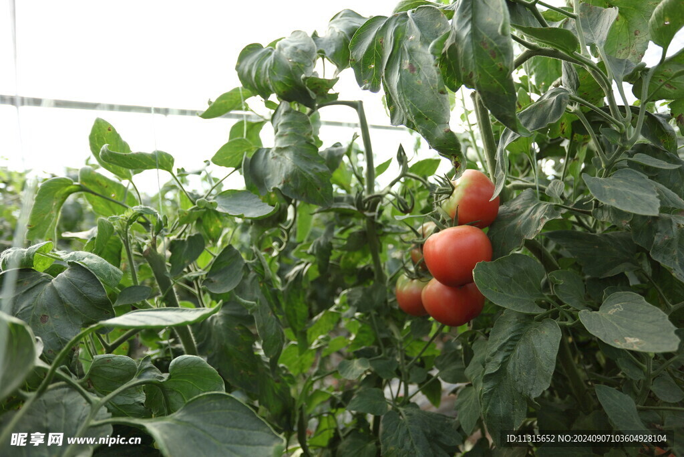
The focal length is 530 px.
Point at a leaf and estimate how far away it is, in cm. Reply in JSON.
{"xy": [408, 73], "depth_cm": 50.1}
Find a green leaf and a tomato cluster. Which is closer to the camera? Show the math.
Green leaf: at (517, 367), depth ≈ 50.6 cm
Tomato cluster: at (452, 256), depth ≈ 58.4 cm
Depths: 50.6 < 58.4
Answer: green leaf
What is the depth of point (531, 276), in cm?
55.8
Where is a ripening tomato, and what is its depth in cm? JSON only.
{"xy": [456, 253], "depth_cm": 58.2}
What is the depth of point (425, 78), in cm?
49.2
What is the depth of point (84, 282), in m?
0.496
